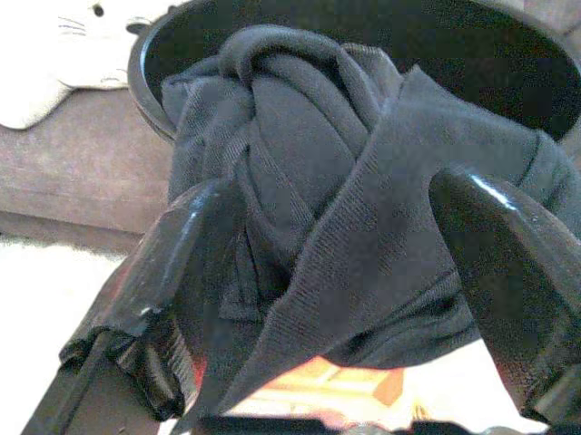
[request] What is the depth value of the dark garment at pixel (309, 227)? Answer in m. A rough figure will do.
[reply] 0.12 meters
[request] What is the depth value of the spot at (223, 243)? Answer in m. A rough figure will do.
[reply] 0.08 meters
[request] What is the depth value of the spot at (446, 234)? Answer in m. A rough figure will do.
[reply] 0.10 meters
